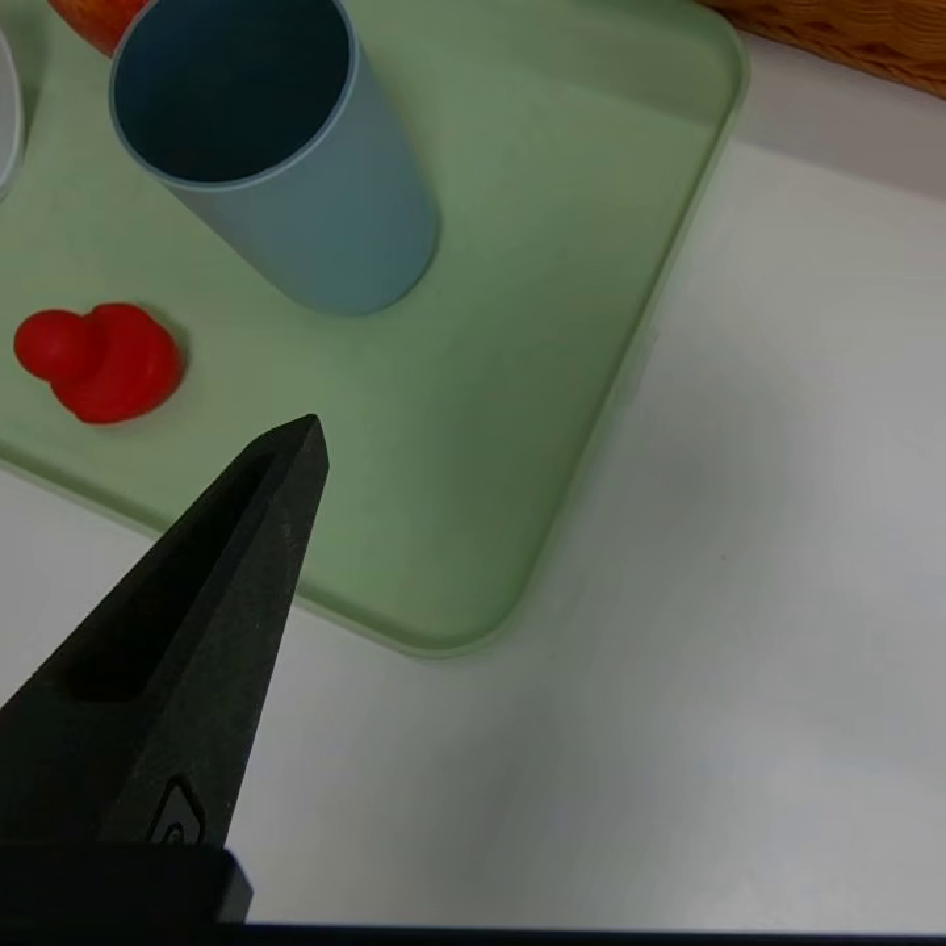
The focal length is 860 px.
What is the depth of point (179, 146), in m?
0.26
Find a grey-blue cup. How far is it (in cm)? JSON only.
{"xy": [255, 120], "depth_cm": 28.6}
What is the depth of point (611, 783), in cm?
28.4
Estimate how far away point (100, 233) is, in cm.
34.7
